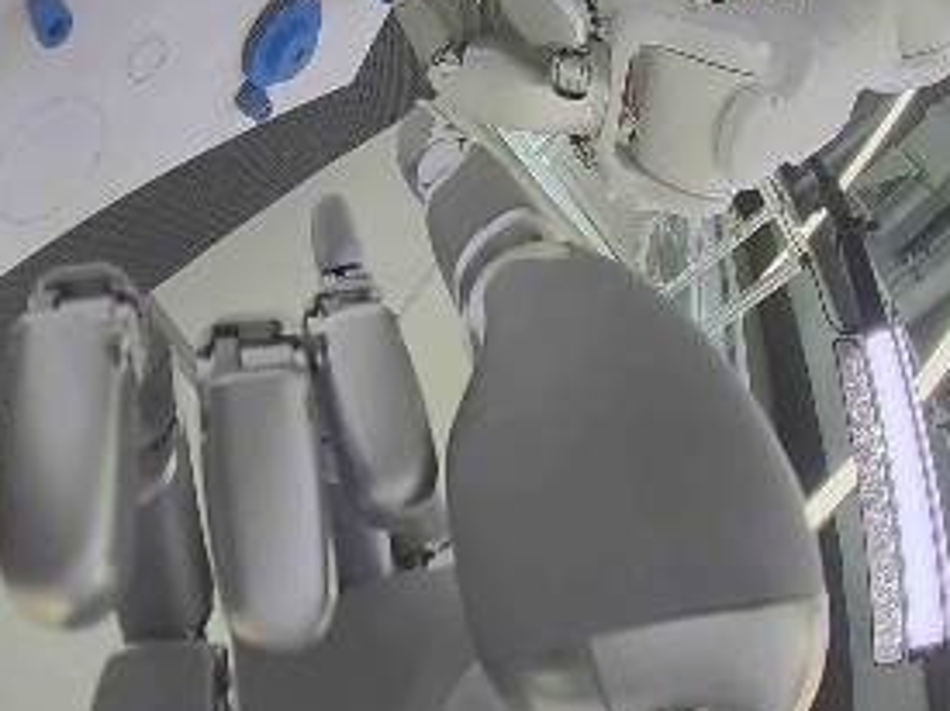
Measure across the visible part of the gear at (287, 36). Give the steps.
Real size ≈ 5.8 cm
Edge pixels: (248, 75), (319, 5)
Size in the image = √((319 - 248)² + (75 - 5)²) = 100 px
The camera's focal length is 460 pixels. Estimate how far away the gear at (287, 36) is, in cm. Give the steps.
Depth = focal length · real size / size in the image = 460 · 5.8 / 100 = 26.7 cm
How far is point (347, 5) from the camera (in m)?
0.323
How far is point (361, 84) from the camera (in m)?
0.470
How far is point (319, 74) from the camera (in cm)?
36.6
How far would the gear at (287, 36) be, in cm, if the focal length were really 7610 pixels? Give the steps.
Depth = focal length · real size / size in the image = 7610 · 5.8 / 100 = 441.4 cm
